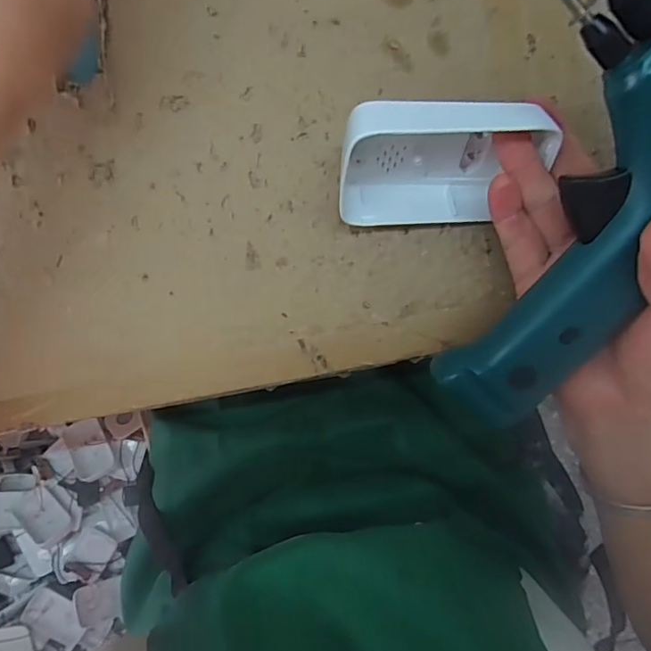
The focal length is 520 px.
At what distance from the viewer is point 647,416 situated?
23.2 cm

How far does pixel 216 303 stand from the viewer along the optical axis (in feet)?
0.924

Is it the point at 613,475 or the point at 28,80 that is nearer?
the point at 28,80

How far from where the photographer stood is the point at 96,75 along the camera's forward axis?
0.888 feet

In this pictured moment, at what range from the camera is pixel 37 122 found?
0.895ft

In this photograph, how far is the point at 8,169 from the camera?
0.273 m

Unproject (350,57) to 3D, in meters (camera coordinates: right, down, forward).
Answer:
(0.012, -0.141, 0.277)

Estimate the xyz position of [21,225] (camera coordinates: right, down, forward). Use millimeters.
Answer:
(-164, -54, 274)

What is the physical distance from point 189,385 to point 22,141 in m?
0.157

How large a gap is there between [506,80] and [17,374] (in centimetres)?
30.7

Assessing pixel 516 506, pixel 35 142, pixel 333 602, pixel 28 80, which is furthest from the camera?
pixel 516 506

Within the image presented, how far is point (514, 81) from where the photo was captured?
0.923 feet

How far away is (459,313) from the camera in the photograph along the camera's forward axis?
28.5cm

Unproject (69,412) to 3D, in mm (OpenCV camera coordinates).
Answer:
(-142, 48, 281)

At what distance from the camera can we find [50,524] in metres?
0.757

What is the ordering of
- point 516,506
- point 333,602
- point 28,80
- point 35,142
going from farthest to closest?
point 516,506 → point 35,142 → point 333,602 → point 28,80

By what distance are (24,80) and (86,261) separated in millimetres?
101

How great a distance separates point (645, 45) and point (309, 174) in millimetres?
152

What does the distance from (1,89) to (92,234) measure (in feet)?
0.313

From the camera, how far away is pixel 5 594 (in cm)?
78.7

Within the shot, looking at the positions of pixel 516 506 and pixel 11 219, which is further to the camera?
pixel 516 506

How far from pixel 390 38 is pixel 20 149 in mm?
204

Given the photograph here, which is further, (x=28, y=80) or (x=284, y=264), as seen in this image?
(x=284, y=264)
